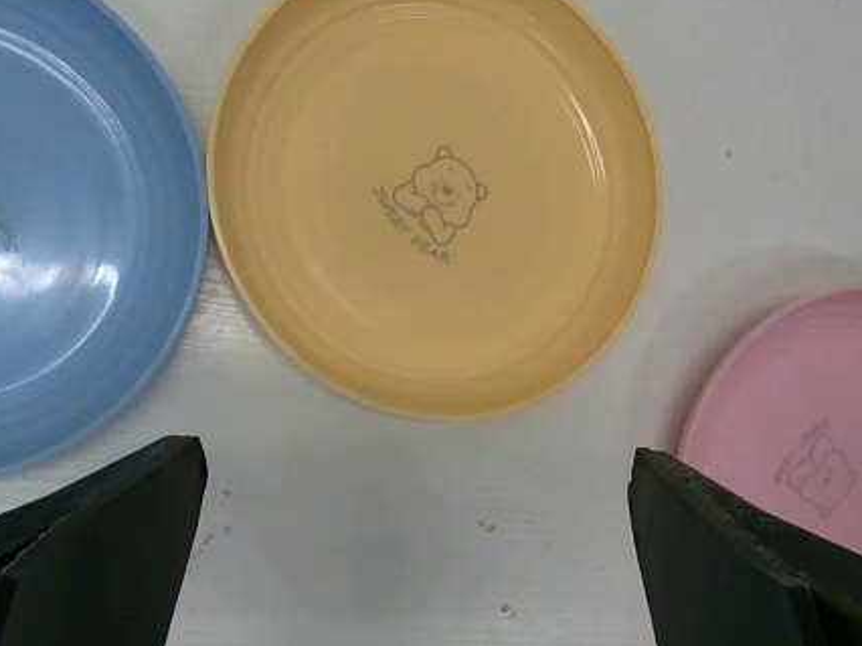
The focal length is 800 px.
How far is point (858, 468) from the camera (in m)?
0.423
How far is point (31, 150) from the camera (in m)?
0.301
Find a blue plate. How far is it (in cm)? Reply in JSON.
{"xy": [1, 177], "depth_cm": 29.8}
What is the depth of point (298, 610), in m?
0.340
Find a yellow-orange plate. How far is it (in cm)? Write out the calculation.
Location: (436, 160)
Endpoints: (269, 17), (600, 349)
Apparent size = sqrt((600 - 269)^2 + (349 - 17)^2) = 469 px
Physical size: about 19.5 cm
Depth = focal length * physical size / apparent size = 800 * 19.5 / 469 = 33.3 cm
